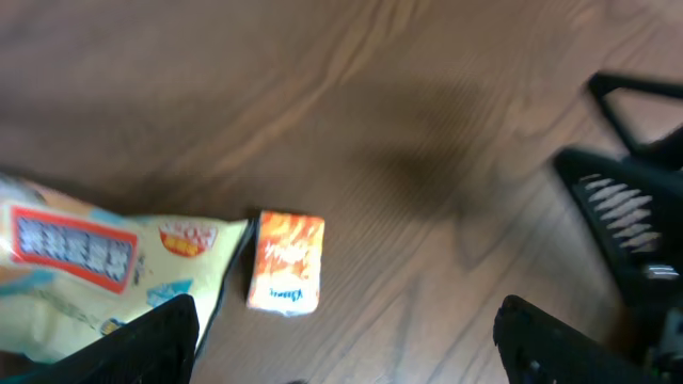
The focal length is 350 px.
the yellow snack bag located at (x=96, y=266) lateral displacement relative to the gripper = 16.2 centimeters to the left
remaining stroke from the fingertips to the small orange packet located at (x=285, y=278) = 13.4 centimeters
sensor-to-yellow snack bag located at (x=96, y=266) distance = 22.5 centimeters
lateral correction for the small orange packet located at (x=285, y=278) = 4.3 centimeters to the left
